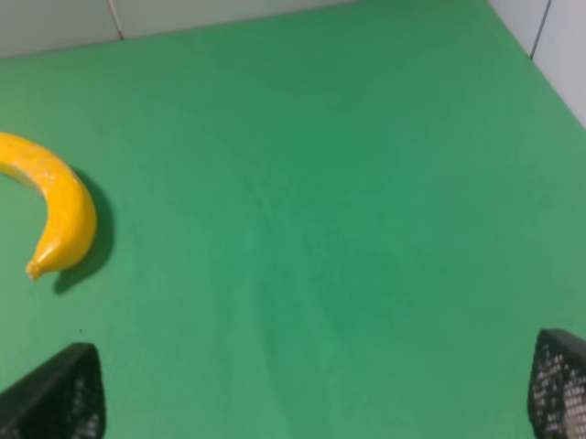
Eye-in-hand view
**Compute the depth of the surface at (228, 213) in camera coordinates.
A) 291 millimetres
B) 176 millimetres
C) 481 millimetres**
C

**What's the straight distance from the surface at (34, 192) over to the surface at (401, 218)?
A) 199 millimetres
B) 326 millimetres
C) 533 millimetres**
B

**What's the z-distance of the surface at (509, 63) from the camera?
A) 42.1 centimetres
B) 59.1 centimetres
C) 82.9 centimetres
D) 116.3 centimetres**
B

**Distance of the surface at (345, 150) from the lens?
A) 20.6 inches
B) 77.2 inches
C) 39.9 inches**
A

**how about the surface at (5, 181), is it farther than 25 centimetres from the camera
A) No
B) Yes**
B

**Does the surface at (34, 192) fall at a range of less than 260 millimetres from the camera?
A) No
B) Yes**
A

